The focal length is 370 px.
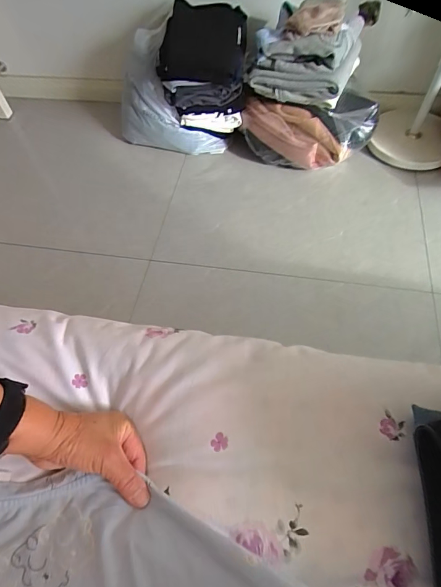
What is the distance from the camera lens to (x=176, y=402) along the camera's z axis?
38.3cm

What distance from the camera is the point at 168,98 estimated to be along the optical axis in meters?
1.21

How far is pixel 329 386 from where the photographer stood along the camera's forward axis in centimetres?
37.0

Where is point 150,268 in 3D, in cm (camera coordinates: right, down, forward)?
(-21.1, -7.5, 109.9)

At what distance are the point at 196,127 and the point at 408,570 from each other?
1.29m

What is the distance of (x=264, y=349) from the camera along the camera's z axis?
1.365 ft

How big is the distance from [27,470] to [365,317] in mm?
838

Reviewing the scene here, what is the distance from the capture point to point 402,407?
0.36 meters

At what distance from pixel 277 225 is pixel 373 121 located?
0.43 m

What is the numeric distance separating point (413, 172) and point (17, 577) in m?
1.40

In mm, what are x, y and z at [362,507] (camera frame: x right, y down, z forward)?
(126, 189, 322)

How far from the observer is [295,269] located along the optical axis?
1025 mm

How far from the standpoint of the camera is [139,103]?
124.9 centimetres

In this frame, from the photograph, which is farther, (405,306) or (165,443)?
(405,306)

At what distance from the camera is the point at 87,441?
0.35m

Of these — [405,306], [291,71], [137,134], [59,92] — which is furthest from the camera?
[59,92]

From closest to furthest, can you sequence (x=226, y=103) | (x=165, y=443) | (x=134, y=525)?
(x=134, y=525)
(x=165, y=443)
(x=226, y=103)

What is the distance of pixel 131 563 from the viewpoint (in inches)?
12.24

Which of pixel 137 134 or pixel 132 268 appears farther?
pixel 137 134

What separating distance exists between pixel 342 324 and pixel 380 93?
0.90 m

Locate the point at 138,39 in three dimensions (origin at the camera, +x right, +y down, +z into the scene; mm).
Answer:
(-283, -881, 1264)

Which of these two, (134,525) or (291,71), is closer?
(134,525)

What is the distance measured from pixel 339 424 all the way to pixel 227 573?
0.518 ft
